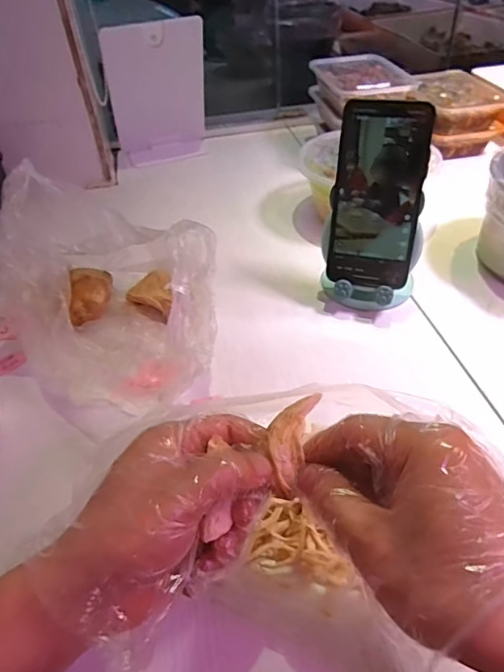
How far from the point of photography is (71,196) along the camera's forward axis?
1.564 ft

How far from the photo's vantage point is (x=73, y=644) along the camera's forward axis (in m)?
0.232

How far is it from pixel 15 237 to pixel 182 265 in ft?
0.664

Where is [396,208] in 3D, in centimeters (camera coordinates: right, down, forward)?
(13.3, -11.7, 45.2)

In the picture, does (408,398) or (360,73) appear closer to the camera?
(408,398)

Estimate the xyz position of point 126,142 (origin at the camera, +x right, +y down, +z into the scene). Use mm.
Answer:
(-214, -329, 836)

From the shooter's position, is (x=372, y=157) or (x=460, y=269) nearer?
(x=372, y=157)

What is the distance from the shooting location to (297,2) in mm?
1312

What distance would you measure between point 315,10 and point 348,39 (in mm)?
292

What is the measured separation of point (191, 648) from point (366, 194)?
1.257 feet

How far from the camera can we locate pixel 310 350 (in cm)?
46.4

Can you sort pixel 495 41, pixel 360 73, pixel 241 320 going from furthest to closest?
1. pixel 495 41
2. pixel 360 73
3. pixel 241 320

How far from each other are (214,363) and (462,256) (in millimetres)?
320

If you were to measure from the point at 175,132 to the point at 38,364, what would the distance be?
0.533m

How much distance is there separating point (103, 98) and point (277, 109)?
1.004ft

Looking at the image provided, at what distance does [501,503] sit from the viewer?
0.196 metres

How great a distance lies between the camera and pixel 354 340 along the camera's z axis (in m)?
0.471

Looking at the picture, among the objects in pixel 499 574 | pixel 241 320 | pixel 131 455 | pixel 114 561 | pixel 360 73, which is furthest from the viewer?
pixel 360 73

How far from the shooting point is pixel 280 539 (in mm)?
326

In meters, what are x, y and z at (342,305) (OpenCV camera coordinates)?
(0.093, -0.031, 0.509)

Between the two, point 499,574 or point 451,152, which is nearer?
point 499,574

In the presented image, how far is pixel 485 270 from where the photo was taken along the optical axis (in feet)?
1.797

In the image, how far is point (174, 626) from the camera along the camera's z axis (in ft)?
0.981
